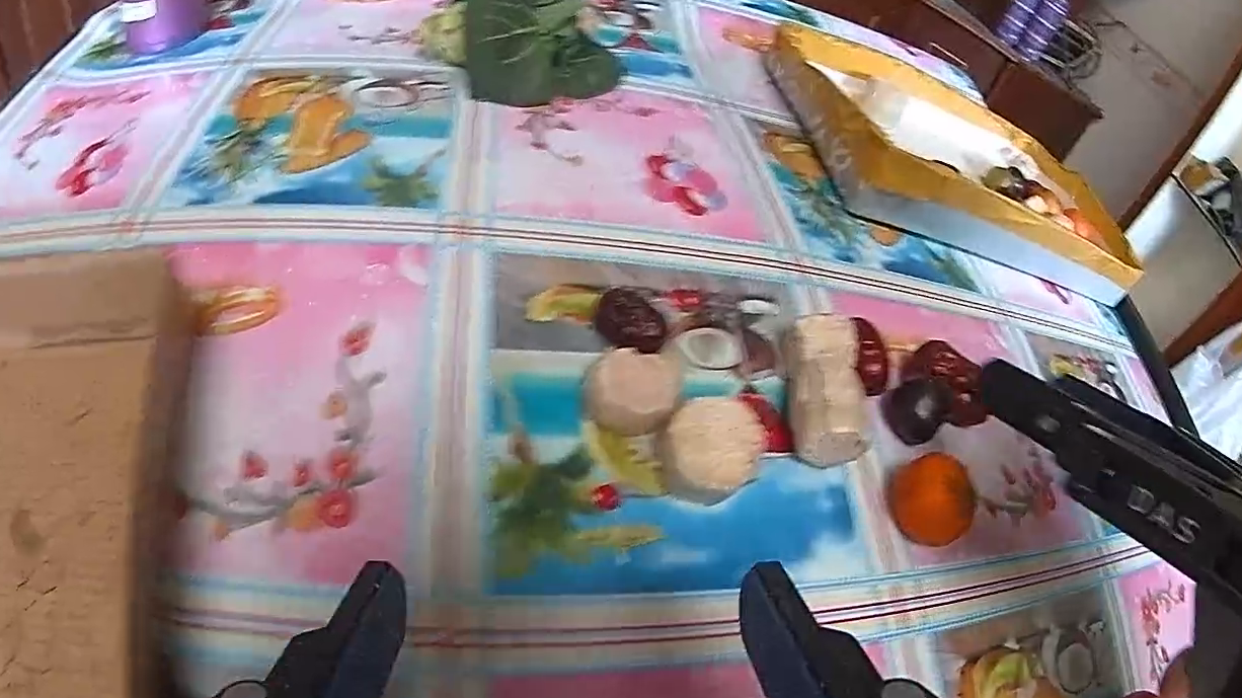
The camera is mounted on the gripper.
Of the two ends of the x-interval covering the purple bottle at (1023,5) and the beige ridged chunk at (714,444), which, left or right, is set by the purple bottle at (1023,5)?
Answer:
right
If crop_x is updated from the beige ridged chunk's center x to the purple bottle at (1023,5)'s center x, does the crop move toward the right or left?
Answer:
right
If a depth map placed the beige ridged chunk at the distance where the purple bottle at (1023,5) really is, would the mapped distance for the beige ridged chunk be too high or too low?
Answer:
too high
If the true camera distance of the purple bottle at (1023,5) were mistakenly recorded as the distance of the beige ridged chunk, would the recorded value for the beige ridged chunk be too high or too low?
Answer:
too high
